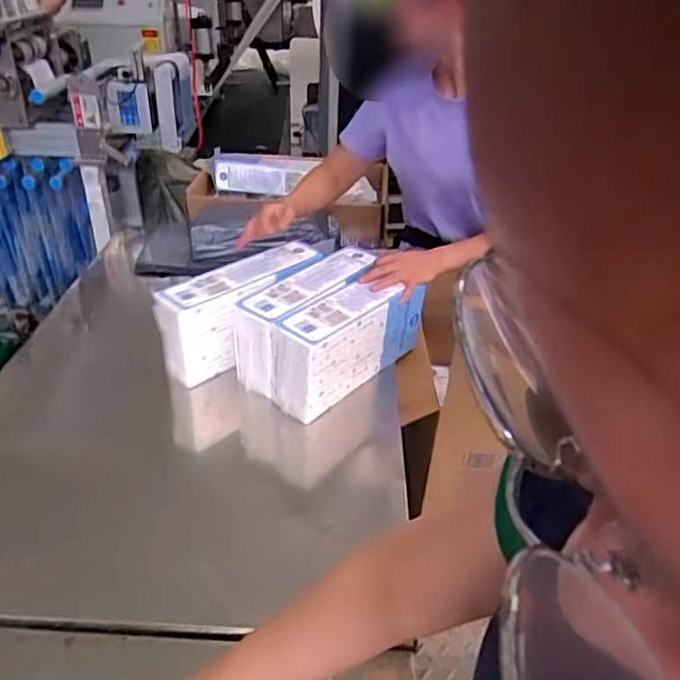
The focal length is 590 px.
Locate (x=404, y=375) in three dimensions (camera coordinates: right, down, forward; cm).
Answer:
(12.0, 6.7, 111.3)

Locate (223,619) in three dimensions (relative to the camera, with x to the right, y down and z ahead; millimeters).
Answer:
(-135, 325, 700)

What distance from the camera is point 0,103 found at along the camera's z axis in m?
1.420

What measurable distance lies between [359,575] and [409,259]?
674 mm

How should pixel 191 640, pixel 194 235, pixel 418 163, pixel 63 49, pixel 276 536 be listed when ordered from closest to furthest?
pixel 191 640 < pixel 276 536 < pixel 418 163 < pixel 194 235 < pixel 63 49

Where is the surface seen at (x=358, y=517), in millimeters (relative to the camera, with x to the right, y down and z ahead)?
(25, 242, 815)

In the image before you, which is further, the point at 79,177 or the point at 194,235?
the point at 79,177

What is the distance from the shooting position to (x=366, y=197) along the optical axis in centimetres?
165.0

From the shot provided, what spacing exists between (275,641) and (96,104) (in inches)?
55.99

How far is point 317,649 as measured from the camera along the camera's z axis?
476 mm

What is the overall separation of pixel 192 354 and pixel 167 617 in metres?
0.425

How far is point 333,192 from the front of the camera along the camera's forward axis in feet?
4.043

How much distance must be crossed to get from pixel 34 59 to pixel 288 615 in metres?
1.499

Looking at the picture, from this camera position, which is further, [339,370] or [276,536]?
[339,370]

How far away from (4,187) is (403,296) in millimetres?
1218

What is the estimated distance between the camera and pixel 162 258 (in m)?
1.329

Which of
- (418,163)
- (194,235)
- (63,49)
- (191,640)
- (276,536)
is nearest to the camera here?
(191,640)

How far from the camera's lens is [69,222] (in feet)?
5.765

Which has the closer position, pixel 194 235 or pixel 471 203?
pixel 471 203

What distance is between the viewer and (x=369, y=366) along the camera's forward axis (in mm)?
1041

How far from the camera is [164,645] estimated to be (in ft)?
2.248

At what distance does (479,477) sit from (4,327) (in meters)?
0.917

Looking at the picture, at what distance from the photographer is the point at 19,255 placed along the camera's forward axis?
1789 mm
